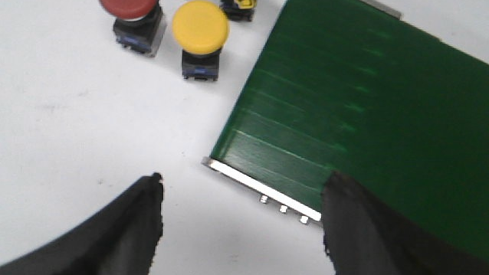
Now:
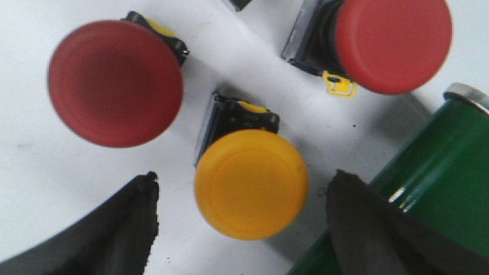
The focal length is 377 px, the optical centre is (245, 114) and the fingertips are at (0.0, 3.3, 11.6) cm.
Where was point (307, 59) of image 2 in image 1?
out of view
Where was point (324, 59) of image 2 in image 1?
out of view
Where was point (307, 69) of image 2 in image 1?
[230, 9]
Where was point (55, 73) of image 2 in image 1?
out of view
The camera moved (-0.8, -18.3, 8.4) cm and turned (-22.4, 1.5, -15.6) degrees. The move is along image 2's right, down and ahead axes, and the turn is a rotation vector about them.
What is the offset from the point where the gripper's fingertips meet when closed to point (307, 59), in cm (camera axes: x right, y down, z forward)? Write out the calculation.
Match in image 1: out of view, so can't triangulate
Estimated depth ~ 16.0 cm
Right of the camera = (x - centre x) * depth / focal length = (307 - 245) * 16.0 / 377 = 2.6 cm
Down from the camera = (y - centre y) * depth / focal length = (59 - 114) * 16.0 / 377 = -2.3 cm
Offset = (right, down, depth) - fingertips = (2.6, -2.3, 16.0) - (0.0, 3.3, 11.6) = (2.6, -5.6, 4.4) cm
Between the fingers? no
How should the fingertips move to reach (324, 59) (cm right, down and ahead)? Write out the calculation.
Match in image 1: out of view, so can't triangulate
Estimated depth ~ 15.5 cm
Right of the camera = (x - centre x) * depth / focal length = (324 - 245) * 15.5 / 377 = 3.2 cm
Down from the camera = (y - centre y) * depth / focal length = (59 - 114) * 15.5 / 377 = -2.3 cm
Offset = (right, down, depth) - fingertips = (3.2, -2.3, 15.5) - (0.0, 3.3, 11.6) = (3.2, -5.6, 3.9) cm
Between the fingers? no
